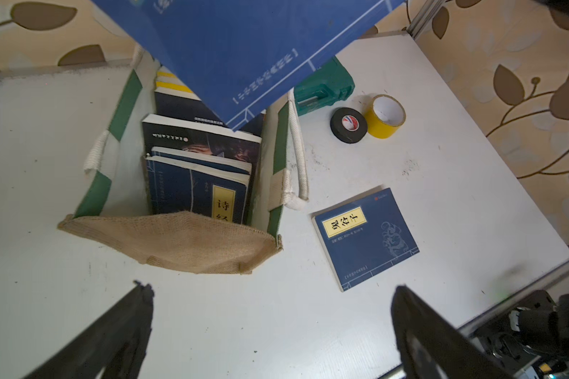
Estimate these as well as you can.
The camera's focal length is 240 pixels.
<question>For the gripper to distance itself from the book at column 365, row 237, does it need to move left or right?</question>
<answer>left</answer>
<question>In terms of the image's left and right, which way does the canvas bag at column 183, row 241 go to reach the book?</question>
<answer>right</answer>
